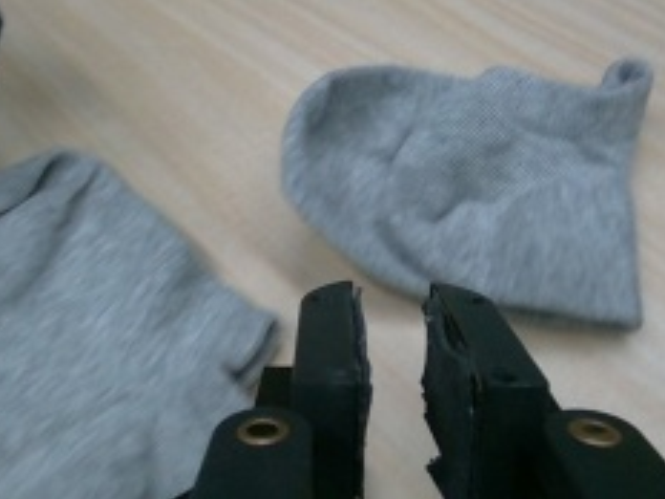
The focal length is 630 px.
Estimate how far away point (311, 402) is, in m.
0.073
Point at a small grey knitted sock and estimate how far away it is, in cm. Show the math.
Location: (457, 173)
Edges: (285, 177), (629, 193)
Apparent span = sqrt((629 - 285)^2 + (193 - 177)^2) = 344 px
Real span: about 8.8 cm
Depth = focal length * real span / apparent span = 630 * 8.8 / 344 = 16.1 cm
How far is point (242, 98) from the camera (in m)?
0.203
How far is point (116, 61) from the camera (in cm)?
21.8
